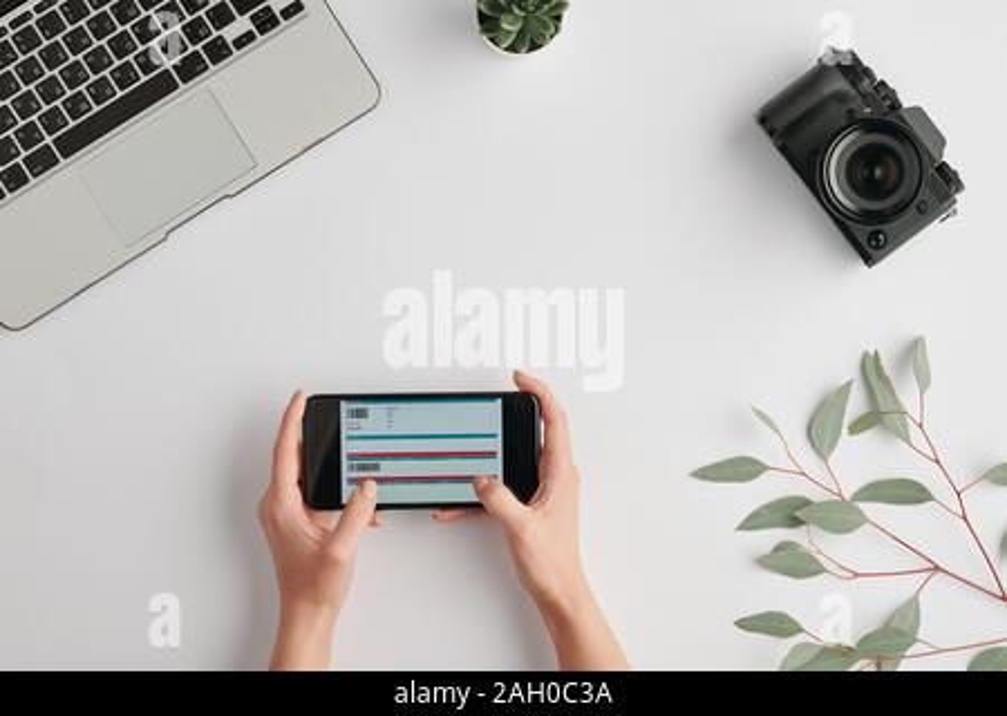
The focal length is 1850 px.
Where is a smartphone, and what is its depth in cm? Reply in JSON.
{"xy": [419, 448], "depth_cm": 119.4}
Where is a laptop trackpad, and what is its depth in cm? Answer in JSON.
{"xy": [166, 166], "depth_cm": 120.2}
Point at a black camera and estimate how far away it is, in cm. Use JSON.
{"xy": [862, 155], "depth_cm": 119.7}
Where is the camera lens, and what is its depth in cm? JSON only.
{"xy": [873, 173], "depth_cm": 119.8}
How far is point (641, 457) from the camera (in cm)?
122.2
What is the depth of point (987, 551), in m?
1.226
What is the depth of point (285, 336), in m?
1.222
